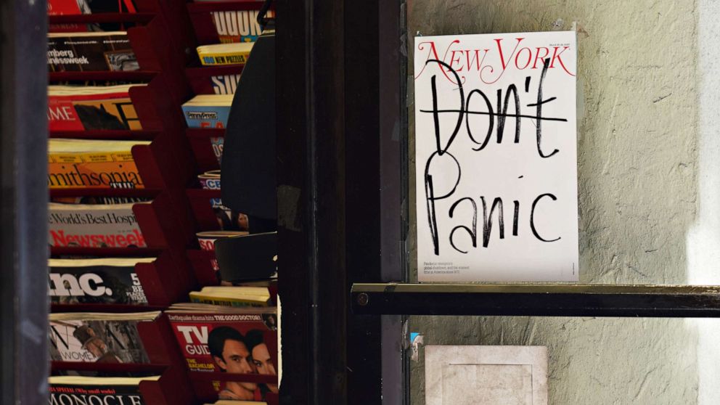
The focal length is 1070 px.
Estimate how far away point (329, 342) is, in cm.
104.2
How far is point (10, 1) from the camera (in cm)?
82.6
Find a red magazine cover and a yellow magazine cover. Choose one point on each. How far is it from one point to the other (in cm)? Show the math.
Red magazine cover: at (230, 346), depth ≈ 197.3 cm
Yellow magazine cover: at (92, 164), depth ≈ 192.2 cm
Gap in the image plane ≈ 41.2 cm
Depth gap = 197.3 - 192.2 = 5.1 cm
Straight-line distance = √(gap in the image plane² + depth gap²) = √(41.2² + 5.1²) = 41.5 cm
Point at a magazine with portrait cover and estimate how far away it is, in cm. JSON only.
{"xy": [97, 337], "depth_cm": 194.9}
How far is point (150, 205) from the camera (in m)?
1.890
